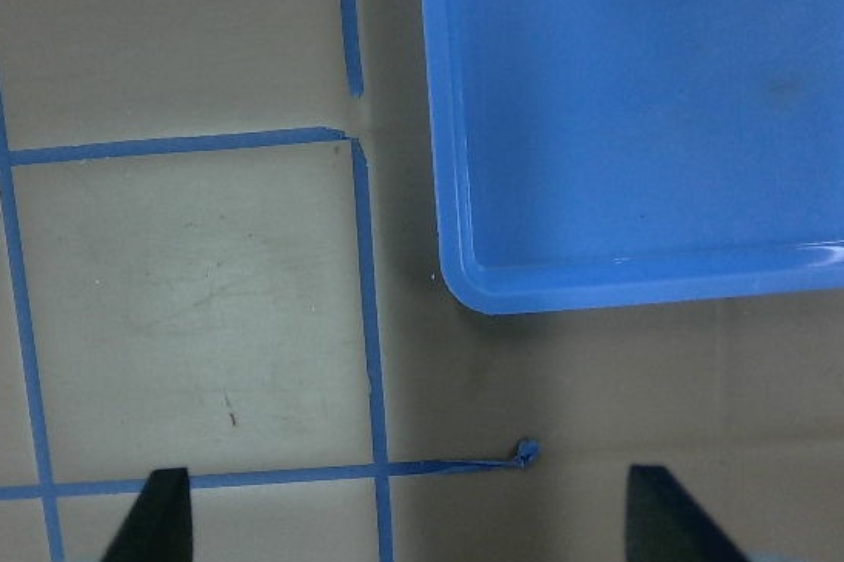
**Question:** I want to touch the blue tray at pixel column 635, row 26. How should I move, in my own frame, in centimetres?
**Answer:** right: 16.9 cm, then up: 14.9 cm, then forward: 32.0 cm

